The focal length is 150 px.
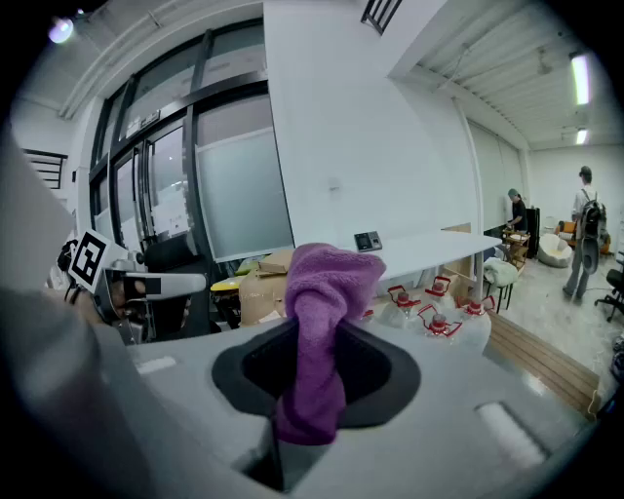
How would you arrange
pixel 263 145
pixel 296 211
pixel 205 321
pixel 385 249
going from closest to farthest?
pixel 205 321
pixel 385 249
pixel 296 211
pixel 263 145

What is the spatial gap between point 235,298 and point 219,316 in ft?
2.345

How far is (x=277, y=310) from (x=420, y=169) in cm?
169.4

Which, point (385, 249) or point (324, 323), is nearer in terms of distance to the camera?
point (324, 323)

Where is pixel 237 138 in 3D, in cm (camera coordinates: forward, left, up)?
(124.3, 80.1, 113.7)

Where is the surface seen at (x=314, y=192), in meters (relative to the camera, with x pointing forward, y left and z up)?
(1.092, -0.005, 0.419)

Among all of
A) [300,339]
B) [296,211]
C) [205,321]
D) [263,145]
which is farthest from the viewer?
[263,145]

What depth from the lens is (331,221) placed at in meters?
1.143

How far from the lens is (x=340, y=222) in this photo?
3.774 feet

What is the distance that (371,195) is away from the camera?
113.3 cm

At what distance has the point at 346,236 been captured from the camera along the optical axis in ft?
3.845

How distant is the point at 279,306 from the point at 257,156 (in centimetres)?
139.1

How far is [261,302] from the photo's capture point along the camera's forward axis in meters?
0.829

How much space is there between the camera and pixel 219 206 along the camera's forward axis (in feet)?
4.475

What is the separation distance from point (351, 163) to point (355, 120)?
16.31 inches

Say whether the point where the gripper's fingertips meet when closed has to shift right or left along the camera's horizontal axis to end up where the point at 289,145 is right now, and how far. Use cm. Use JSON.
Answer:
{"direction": "left", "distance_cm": 18.2}

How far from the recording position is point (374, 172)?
1099mm

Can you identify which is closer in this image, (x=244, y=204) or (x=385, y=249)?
(x=385, y=249)

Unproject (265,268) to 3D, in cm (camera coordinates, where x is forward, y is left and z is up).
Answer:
(87.9, 29.6, -13.2)

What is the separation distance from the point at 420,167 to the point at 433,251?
1.010 metres

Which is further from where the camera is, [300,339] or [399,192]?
[399,192]

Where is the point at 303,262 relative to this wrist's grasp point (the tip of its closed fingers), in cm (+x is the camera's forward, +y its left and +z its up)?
(0.5, 0.1, 4.1)

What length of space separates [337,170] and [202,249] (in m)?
1.489

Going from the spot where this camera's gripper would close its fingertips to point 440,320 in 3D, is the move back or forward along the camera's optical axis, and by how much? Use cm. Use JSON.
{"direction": "forward", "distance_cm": 38.6}

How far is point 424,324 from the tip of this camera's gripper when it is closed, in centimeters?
76.4

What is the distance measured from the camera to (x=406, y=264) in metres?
0.592

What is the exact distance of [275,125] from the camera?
3.120ft
